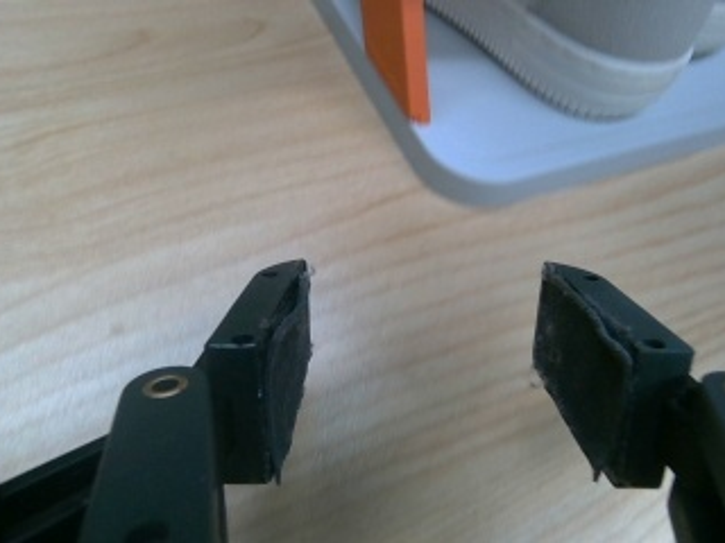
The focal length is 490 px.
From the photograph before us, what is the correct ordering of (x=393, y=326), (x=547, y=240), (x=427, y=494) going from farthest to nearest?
(x=547, y=240), (x=393, y=326), (x=427, y=494)

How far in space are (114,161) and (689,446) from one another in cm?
15.4

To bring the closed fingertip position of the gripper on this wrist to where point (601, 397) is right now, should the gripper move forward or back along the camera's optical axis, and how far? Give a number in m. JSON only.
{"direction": "back", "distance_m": 0.034}

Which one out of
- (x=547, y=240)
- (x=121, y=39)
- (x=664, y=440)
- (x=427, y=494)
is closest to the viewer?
(x=664, y=440)

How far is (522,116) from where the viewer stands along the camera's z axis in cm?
16.7

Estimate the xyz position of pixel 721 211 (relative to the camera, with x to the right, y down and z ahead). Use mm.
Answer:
(128, -21, 170)

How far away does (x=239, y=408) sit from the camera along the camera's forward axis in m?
0.069

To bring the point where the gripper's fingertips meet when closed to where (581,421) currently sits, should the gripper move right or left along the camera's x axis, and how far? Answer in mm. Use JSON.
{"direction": "right", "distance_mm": 25}

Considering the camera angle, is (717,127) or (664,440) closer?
(664,440)

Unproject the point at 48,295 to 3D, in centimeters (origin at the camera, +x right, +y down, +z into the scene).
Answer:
(-7.7, 0.6, 12.2)

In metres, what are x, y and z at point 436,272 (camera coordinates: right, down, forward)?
(0.021, 0.000, 0.141)

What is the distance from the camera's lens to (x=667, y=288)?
0.490 ft

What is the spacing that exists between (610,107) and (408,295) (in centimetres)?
10.3

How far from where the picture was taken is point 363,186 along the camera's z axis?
0.506 ft

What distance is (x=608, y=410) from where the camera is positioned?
0.249 ft

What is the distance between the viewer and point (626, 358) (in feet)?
0.236

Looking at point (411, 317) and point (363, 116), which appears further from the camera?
point (363, 116)

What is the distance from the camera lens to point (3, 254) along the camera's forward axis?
0.126 m

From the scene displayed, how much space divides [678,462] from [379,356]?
0.071 metres

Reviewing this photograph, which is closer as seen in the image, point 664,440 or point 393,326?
point 664,440

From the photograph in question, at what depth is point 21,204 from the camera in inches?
5.29

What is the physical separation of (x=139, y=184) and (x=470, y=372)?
0.107m

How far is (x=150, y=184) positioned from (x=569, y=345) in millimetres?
120

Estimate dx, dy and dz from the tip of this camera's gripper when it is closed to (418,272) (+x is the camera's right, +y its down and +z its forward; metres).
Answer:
(0.003, -0.006, 0.028)

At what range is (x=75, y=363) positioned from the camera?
0.115 metres

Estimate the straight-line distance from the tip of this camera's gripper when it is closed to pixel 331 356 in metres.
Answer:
0.028

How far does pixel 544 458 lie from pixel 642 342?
0.190 ft
